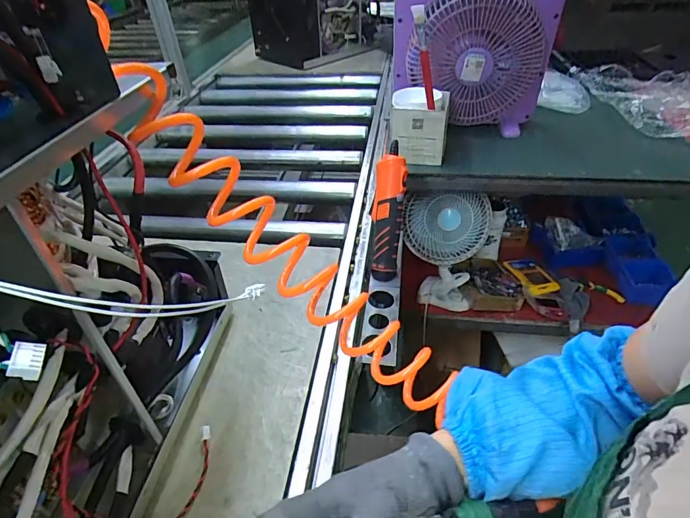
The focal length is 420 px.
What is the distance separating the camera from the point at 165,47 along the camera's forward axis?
1205 millimetres

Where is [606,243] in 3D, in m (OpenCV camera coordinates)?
(0.729, -0.043, 1.166)

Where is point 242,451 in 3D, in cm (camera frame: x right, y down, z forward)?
(-10.8, 20.2, 43.9)

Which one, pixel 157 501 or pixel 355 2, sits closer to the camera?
pixel 157 501

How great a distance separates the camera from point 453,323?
1075 mm

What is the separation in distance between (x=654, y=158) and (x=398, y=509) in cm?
88.1

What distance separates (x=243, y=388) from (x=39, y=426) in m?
0.23

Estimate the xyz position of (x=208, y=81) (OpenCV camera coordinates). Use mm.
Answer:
(-470, -612, 1444)

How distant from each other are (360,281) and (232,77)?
46.60 inches

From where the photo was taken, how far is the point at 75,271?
12.87 inches

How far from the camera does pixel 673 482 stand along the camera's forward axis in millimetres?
202

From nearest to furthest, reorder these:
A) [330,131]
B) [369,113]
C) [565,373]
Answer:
[565,373] → [330,131] → [369,113]

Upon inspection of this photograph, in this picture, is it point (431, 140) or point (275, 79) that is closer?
point (431, 140)

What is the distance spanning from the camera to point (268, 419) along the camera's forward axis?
46.5 centimetres

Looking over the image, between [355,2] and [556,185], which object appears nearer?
[556,185]

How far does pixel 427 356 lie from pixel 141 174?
0.33 meters

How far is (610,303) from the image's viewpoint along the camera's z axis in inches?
42.60

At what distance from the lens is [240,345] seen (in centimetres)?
54.4

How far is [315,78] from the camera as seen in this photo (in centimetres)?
139.1

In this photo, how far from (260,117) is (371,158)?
508 mm

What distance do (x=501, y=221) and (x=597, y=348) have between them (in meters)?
0.85

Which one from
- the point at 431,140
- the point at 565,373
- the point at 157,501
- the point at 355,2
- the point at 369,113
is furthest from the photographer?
the point at 355,2

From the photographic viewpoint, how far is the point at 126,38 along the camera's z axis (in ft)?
7.12
